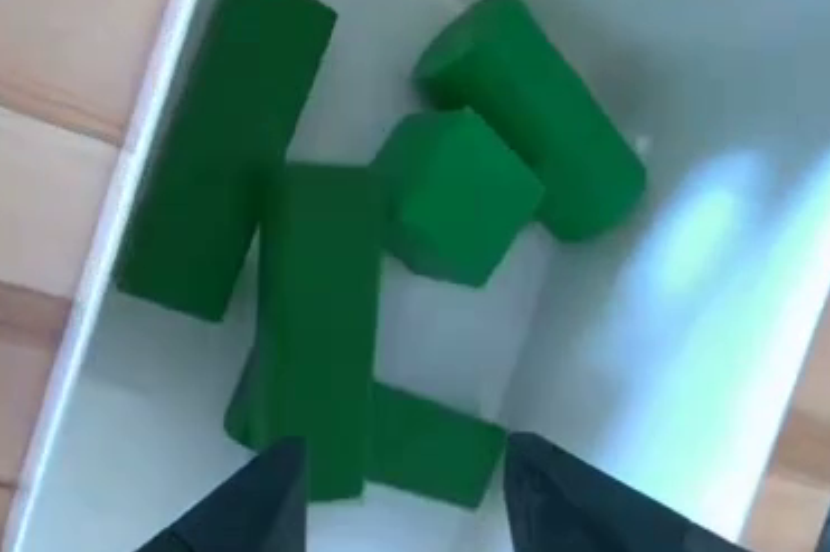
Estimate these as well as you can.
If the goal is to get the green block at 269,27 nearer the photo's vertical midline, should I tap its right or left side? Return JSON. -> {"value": "left"}
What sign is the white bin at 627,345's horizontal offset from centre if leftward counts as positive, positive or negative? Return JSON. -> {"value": "negative"}
